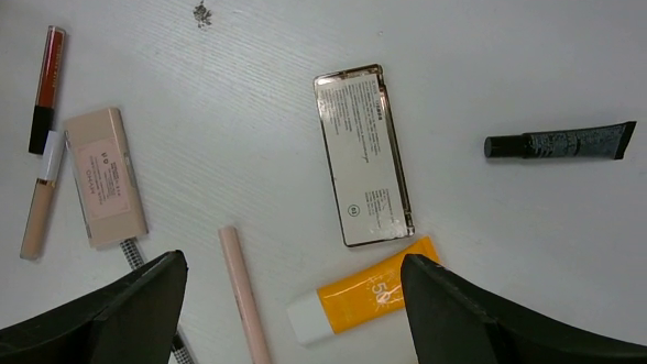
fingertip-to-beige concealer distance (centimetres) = 28
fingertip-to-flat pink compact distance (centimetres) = 24
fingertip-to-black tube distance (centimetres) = 24
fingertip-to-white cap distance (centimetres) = 17
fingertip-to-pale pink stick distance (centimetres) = 19
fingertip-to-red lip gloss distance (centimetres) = 30
